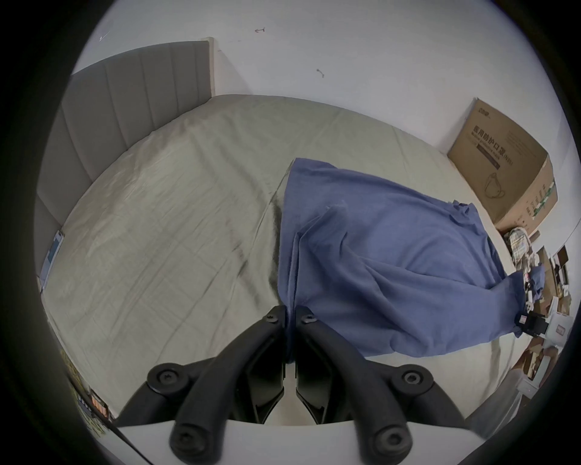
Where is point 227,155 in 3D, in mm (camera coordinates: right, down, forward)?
(-146, -180, 356)

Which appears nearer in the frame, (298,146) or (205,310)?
(205,310)

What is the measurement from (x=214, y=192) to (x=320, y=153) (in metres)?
0.276

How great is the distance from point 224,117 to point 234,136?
7.53 inches

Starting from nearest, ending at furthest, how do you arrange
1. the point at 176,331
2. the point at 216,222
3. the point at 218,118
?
the point at 176,331, the point at 216,222, the point at 218,118

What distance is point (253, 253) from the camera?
0.229 m

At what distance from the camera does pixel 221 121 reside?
0.473 m

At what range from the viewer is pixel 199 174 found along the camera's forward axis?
1.023 ft

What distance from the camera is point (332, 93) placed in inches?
27.46

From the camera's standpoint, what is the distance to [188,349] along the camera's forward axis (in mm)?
147

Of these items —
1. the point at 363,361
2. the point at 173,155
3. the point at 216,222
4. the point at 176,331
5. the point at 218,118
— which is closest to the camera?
the point at 363,361

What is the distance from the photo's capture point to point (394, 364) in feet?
0.495

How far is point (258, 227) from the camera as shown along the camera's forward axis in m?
0.253

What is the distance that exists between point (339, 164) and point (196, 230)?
0.341 metres

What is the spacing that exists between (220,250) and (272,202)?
0.380ft

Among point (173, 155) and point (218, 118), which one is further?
point (218, 118)

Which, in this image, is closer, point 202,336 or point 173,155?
point 202,336

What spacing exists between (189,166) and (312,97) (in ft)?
2.509

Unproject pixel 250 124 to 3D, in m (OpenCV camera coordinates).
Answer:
(-0.127, -0.346, 0.467)

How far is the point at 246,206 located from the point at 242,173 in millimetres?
93

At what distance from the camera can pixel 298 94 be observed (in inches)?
27.61

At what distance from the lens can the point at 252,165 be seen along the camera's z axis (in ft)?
1.125

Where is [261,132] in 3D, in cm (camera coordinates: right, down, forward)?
(-8.4, -29.0, 43.6)
